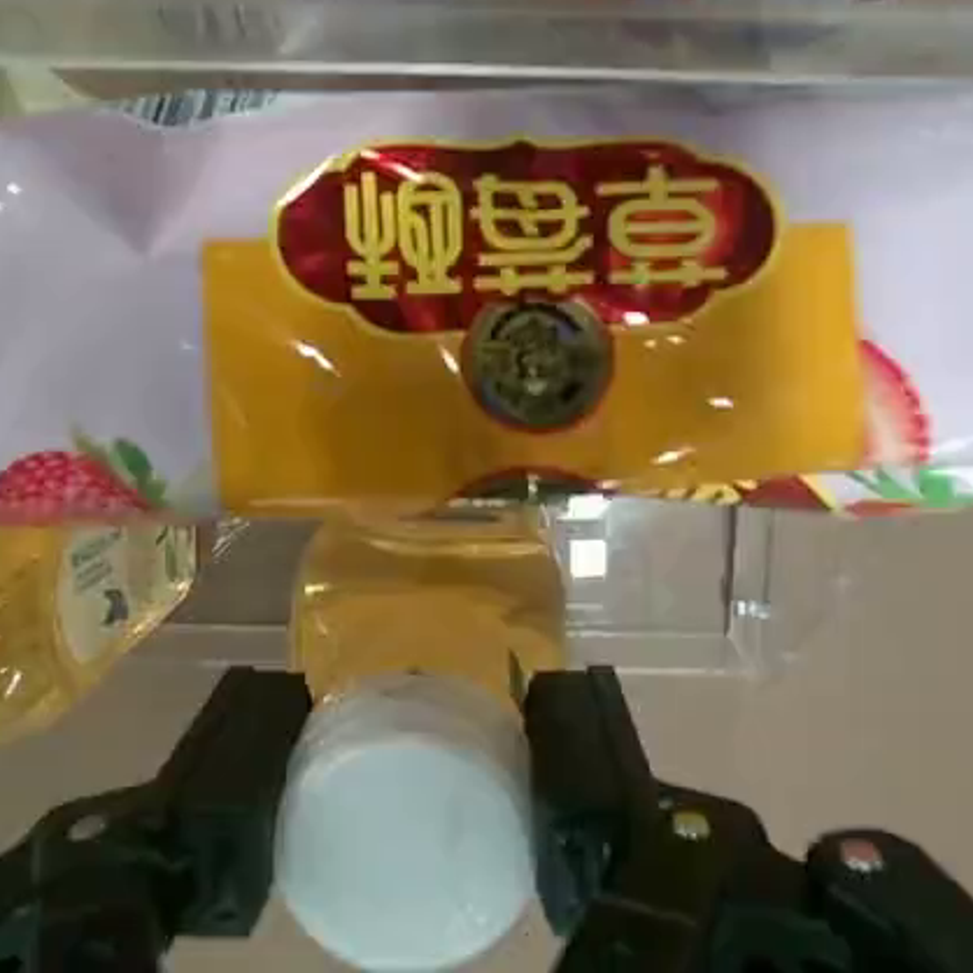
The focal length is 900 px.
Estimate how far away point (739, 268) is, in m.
0.112
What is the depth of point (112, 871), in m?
0.093
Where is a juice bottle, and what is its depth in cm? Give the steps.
Position in the image: (422, 732)
Edge pixels: (304, 728), (527, 746)
Apparent size = √((527 - 304)² + (746 - 728)²) = 224 px
Real size ≈ 3.0 cm
Depth = focal length · real size / apparent size = 900 · 3.0 / 224 = 12.1 cm
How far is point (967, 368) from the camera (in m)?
0.112
